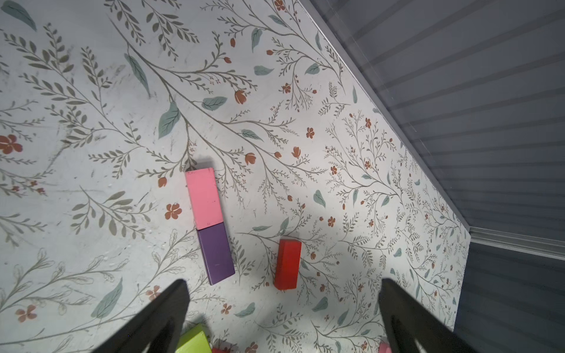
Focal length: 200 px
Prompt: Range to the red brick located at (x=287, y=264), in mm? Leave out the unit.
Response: 267

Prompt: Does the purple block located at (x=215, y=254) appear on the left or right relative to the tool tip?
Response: left

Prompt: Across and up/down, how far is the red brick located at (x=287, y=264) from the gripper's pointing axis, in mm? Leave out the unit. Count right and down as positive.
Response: [7, 132]

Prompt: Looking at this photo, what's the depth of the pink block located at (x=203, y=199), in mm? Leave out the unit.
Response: 214

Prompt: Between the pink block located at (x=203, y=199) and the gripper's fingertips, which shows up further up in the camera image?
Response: the pink block located at (x=203, y=199)

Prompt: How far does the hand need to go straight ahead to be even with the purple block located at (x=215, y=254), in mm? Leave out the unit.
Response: 97

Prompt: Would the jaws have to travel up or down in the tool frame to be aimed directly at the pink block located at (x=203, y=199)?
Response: down

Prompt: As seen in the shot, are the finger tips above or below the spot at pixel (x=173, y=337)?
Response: above

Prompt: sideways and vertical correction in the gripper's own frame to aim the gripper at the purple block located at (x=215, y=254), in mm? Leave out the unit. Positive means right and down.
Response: [-74, 83]

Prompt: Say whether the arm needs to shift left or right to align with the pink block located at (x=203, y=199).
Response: left

